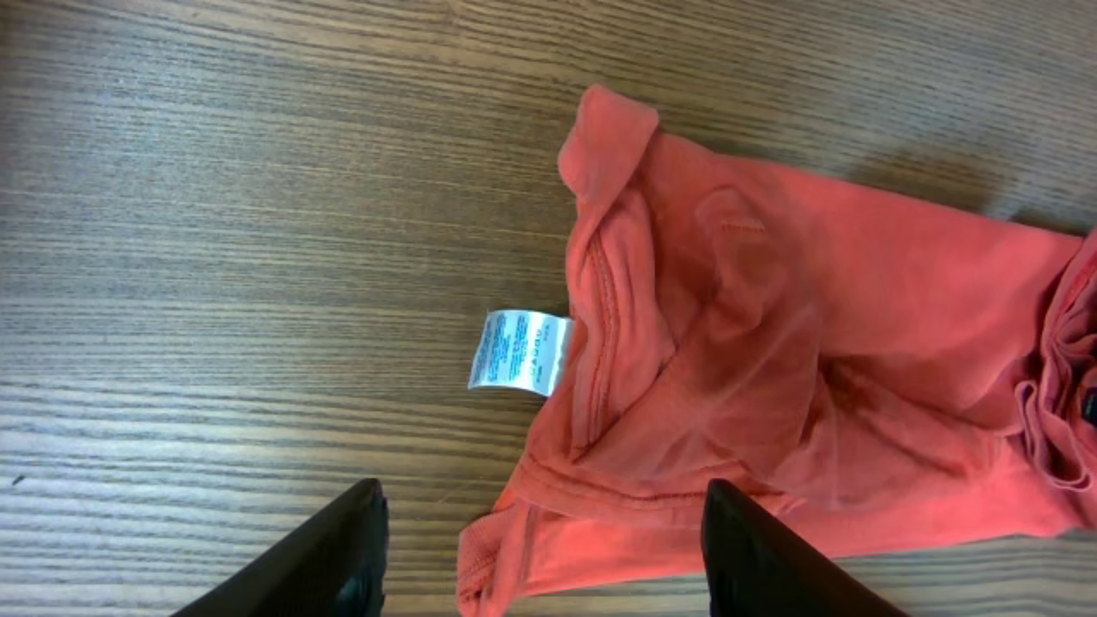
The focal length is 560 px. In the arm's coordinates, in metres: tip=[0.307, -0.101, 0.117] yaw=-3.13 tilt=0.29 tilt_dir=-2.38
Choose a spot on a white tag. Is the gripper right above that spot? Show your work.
White tag: pixel (527, 335)
Going straight down, the gripper lands at: (476, 312)
Offset right in the picture ≈ 0.020 m
Offset up in the picture ≈ -0.009 m
Picture right, in the arm's axes = (cos(yaw), sin(yaw)) = (cos(-3.13), sin(-3.13)) = (-1.000, -0.012)
Picture up, in the arm's axes = (-sin(yaw), cos(yaw)) = (0.012, -1.000)
Move = offset right · picture right + offset up · picture up = 0.020 · (-1.000, -0.012) + (-0.009) · (0.012, -1.000) = (-0.020, 0.009) m
New position = tip + move = (0.307, -0.101) + (-0.020, 0.009) = (0.287, -0.092) m
Length of the move = √((-0.020)² + 0.009²) = 0.022 m
Lined up (within 0.02 m)? 0.022 ≥ 0.02, so no
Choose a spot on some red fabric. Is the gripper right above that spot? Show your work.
Red fabric: pixel (813, 360)
Going straight down, the gripper lands at: (476, 312)
Offset right in the picture ≈ 0.132 m
Offset up in the picture ≈ -0.019 m
Picture right, in the arm's axes = (cos(yaw), sin(yaw)) = (cos(-3.13), sin(-3.13)) = (-1.000, -0.012)
Picture up, in the arm's axes = (-sin(yaw), cos(yaw)) = (0.012, -1.000)
Move = offset right · picture right + offset up · picture up = 0.132 · (-1.000, -0.012) + (-0.019) · (0.012, -1.000) = (-0.132, 0.017) m
New position = tip + move = (0.307, -0.101) + (-0.132, 0.017) = (0.175, -0.084) m
Length of the move = √((-0.132)² + 0.017²) = 0.133 m
Lined up (within 0.02 m)? 0.133 ≥ 0.02, so no
